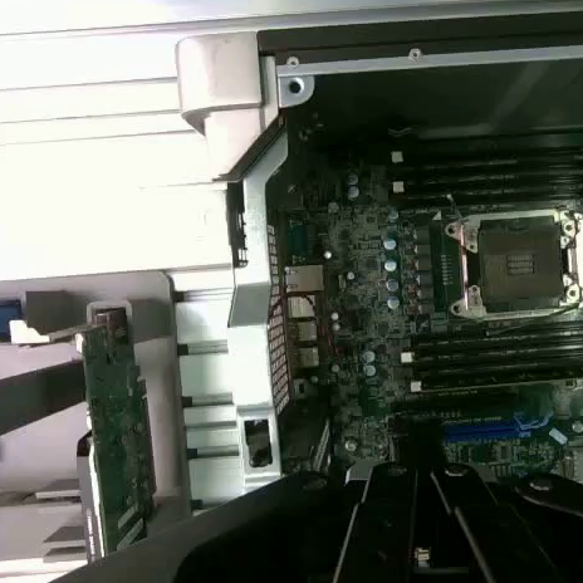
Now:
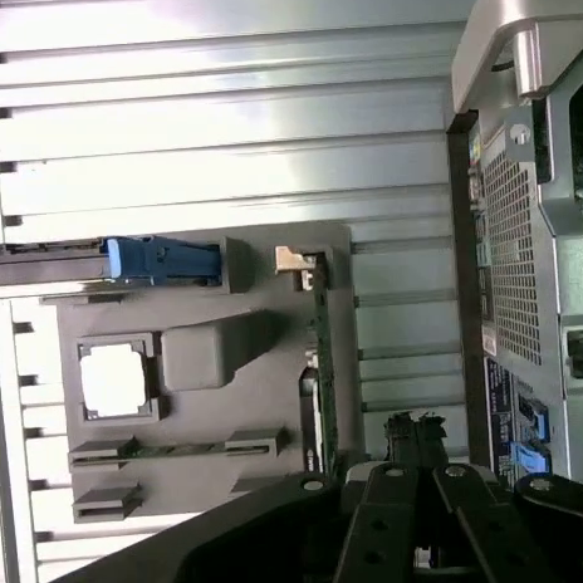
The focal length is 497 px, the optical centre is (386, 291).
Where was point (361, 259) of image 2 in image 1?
[185, 308]
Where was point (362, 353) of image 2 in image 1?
[190, 400]
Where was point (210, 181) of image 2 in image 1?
[34, 231]
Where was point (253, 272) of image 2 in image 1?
[75, 321]
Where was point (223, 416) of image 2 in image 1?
[47, 463]
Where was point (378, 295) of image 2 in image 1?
[206, 343]
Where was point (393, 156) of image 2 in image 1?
hidden
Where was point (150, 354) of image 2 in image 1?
out of view
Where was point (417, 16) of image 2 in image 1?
hidden
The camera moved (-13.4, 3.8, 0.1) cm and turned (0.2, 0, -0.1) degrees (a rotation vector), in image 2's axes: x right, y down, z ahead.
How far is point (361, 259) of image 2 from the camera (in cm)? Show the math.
In image 1: (185, 308)
Lens distortion: small
Without the rotation = (185, 308) rotated by (-0.2, 0, 0.1) degrees = (185, 309)
Parallax in x = 185 - 361 = -176 px
Pixels from centre = 185 - 386 = -201 px
Depth = (focal length · move right - pixels from centre · move ahead) / parallax = (497 · (-13.4) - (-201) · 0.1) / (-176) = (-6659.8 - (-20.1)) / (-176) = -6639.7 / (-176) = 37.7 cm
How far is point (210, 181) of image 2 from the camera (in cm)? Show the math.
In image 1: (34, 231)
Lens distortion: small
Without the rotation = (34, 231) rotated by (-0.2, 0, 0.1) degrees = (34, 232)
Parallax in x = 34 - 210 = -176 px
Pixels from centre = 34 - 386 = -352 px
Depth = (focal length · move right - pixels from centre · move ahead) / parallax = (497 · (-13.4) - (-352) · 0.1) / (-176) = (-6659.8 - (-35.2)) / (-176) = -6624.6 / (-176) = 37.6 cm
